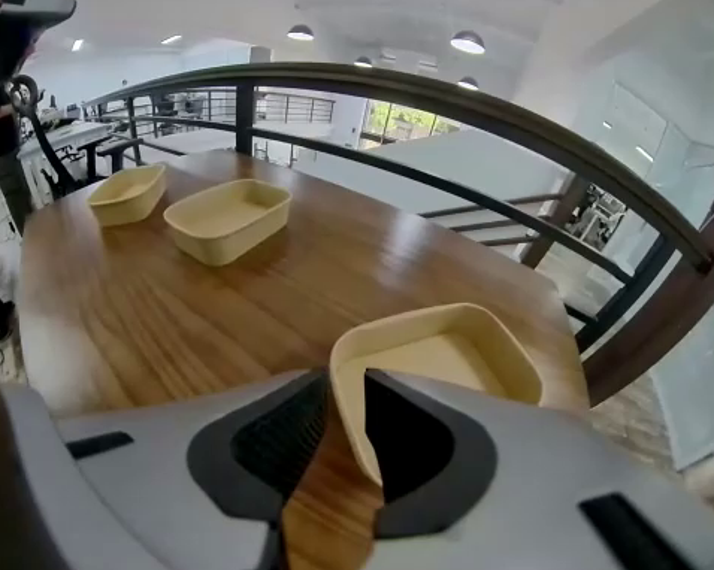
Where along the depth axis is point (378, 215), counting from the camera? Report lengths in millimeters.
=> 419 mm
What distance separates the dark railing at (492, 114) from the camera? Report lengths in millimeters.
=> 369 mm
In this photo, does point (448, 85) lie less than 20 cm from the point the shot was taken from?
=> no
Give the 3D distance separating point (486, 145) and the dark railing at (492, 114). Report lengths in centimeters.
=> 179.6 cm
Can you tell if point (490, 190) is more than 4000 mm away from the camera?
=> no
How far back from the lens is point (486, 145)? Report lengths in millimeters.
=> 1667 mm
